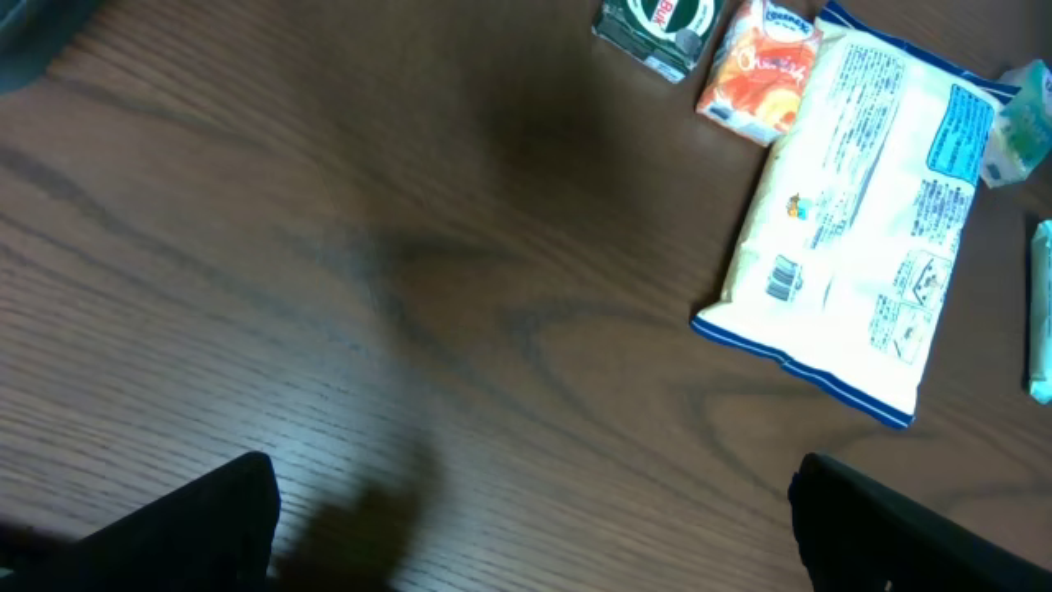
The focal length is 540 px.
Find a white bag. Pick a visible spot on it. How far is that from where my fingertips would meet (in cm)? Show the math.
Where the fingertips would meet: at (523, 486), depth ≈ 9.5 cm
White bag: at (827, 306), depth ≈ 29.3 cm
Ahead = object depth − fingertip depth = 29.3 − 9.5 = 19.8 cm
Right of the fingertips ≈ 16.6 cm
Down from the fingertips ≈ -2.9 cm
Straight-line distance = √(ahead² + right² + down²) = √(19.8² + 16.6² + (-2.9)²) = 26.0 cm
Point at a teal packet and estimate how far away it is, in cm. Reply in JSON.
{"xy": [1021, 138], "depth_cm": 34.4}
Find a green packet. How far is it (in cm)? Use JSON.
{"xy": [659, 30], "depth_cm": 29.0}
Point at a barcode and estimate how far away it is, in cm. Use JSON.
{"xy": [783, 282], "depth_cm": 29.5}
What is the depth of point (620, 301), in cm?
30.3
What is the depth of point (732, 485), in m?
0.32
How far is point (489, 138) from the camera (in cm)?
29.0
